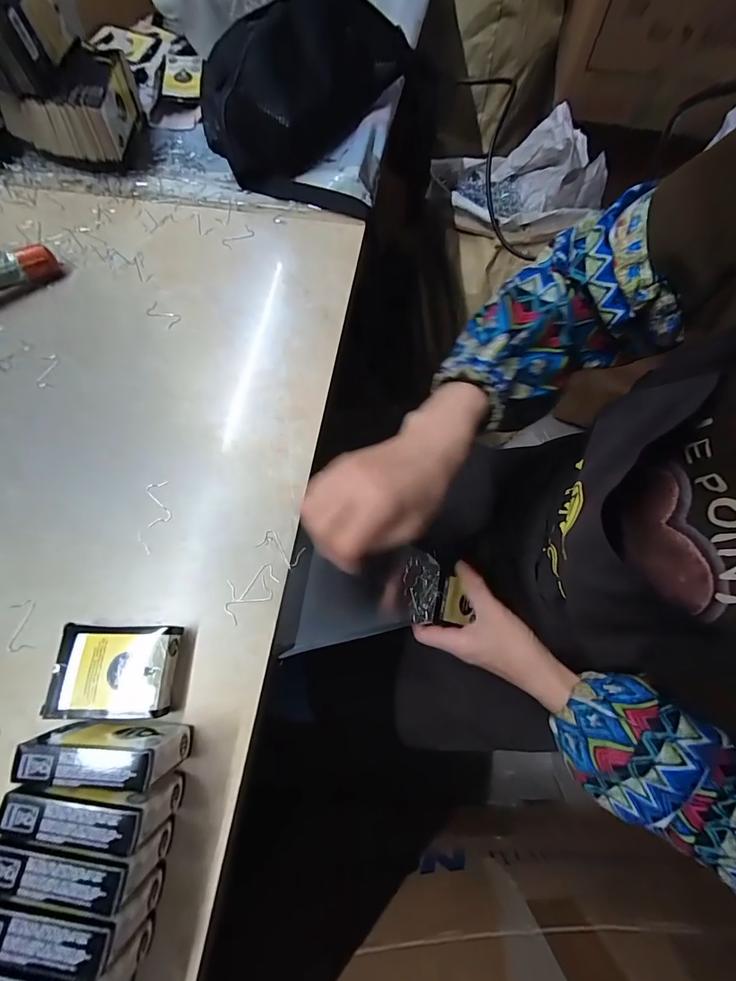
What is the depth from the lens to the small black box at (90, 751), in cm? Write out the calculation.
Edge pixels: (14, 755), (189, 755)
Actual size across the view: about 10.4 cm
Size in pixels = 189 - 14 = 175 px
Focal length: about 400 px
Depth = focal length * actual size / size in pixels = 400 * 10.4 / 175 = 23.8 cm
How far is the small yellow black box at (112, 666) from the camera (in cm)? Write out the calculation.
Edge pixels: (51, 673), (175, 673)
Actual size across the view: about 8.3 cm
Size in pixels = 175 - 51 = 124 px
Depth = focal length * actual size / size in pixels = 400 * 8.3 / 124 = 26.8 cm
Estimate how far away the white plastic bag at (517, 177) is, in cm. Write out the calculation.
Edge pixels: (451, 203), (587, 140)
Actual size across the view: about 27.5 cm
Size in pixels = sqrt((587 - 451)^2 + (203 - 140)^2) = 150 px
Depth = focal length * actual size / size in pixels = 400 * 27.5 / 150 = 73.3 cm
